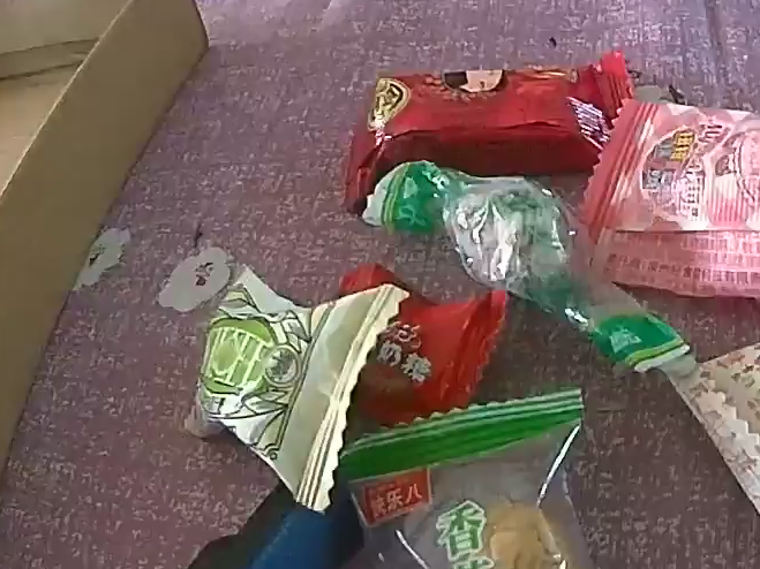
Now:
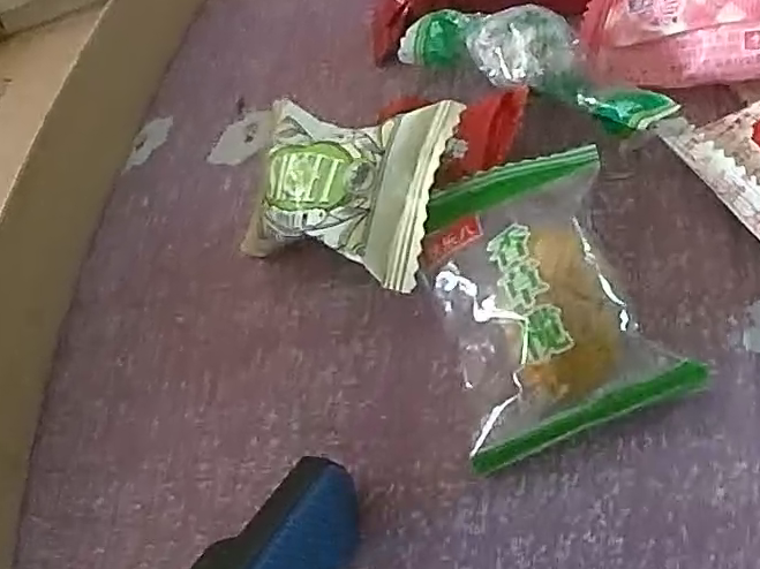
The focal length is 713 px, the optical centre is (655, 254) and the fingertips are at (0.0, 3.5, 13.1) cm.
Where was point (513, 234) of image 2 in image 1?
[467, 515]
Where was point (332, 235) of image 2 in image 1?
[245, 429]
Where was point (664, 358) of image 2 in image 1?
out of view
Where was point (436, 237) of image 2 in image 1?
[380, 487]
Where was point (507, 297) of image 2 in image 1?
out of view
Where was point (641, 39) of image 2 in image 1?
[653, 227]
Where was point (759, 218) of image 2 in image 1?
out of view
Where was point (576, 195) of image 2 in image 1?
[548, 458]
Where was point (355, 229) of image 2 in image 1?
[270, 426]
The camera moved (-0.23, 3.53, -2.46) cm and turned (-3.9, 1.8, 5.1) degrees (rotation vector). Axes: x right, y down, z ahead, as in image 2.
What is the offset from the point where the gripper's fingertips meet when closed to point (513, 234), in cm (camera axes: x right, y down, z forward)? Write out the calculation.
Same point in image 1: (467, 515)
Lens distortion: noticeable, but triangulation still works here
Without the rotation = (467, 515) rotated by (3.9, -1.8, -5.1) degrees = (469, 479)
Parallax in y = 479 - 234 = 245 px
Pixels from centre = 479 - 254 = 225 px
Depth = (focal length * move down - pixels from centre * move ahead) / parallax = (713 * 3.53 - 225 * (-2.46)) / 245 = (2516.89 - (-553.5)) / 245 = 3070.39 / 245 = 12.5 cm
Right of the camera = (x - centre x) * depth / focal length = (513 - 655) * 12.5 / 713 = -2.5 cm
Down from the camera = (y - centre y) * depth / focal length = (234 - 254) * 12.5 / 713 = -0.4 cm
Offset = (right, down, depth) - fingertips = (-2.5, -0.4, 12.5) - (0.0, 3.5, 13.1) = (-2.5, -3.9, -0.6) cm
Is that point where the fingertips would close? no
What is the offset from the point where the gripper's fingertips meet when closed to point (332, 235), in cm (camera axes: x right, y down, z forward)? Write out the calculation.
Same point in image 1: (245, 429)
Lens distortion: too large to triangulate
Depth ~ 12.3 cm
Right of the camera ~ -6.0 cm
Down from the camera ~ -0.3 cm
Offset = (right, down, depth) - fingertips = (-6.0, -0.3, 12.3) - (0.0, 3.5, 13.1) = (-6.0, -3.8, -0.8) cm
Is that point where the fingertips would close? no
